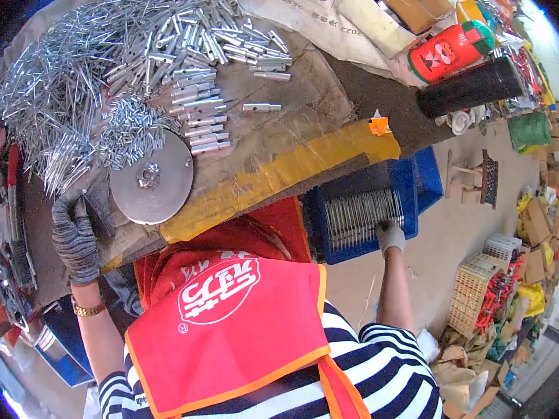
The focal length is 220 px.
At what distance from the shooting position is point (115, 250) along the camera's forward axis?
0.775 feet

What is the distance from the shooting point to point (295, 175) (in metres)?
0.28

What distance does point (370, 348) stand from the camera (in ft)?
0.64

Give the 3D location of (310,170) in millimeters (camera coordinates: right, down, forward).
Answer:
(41, -52, 280)

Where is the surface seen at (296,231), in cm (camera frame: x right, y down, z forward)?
(3.3, 4.2, 41.6)

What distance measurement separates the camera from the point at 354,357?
171 millimetres

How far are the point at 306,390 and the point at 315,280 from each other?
0.372 feet

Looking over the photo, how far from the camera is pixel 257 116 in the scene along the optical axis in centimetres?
26.3

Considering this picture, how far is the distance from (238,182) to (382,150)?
0.22 metres

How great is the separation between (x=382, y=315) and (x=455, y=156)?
115.9 cm

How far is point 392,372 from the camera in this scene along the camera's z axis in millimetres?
158

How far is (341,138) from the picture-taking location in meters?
0.28

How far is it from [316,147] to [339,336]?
24.0cm

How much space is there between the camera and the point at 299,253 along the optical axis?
39.8cm

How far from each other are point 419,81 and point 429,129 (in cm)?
10.1

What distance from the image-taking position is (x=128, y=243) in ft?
0.79

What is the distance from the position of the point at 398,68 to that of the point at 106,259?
584 mm

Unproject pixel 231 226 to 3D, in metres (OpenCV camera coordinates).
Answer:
(-0.086, 0.031, 0.376)
